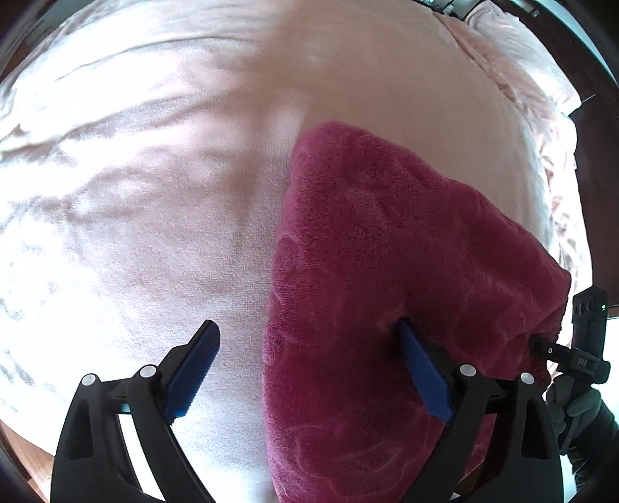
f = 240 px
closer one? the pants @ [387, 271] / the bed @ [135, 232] The pants.
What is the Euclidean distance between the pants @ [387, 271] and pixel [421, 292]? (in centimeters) 2.3 cm.
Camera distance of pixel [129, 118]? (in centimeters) 14.0 cm.
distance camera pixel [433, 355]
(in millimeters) 77 mm.
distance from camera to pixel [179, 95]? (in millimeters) 150 mm.
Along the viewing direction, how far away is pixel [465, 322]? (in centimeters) 10.4 cm.
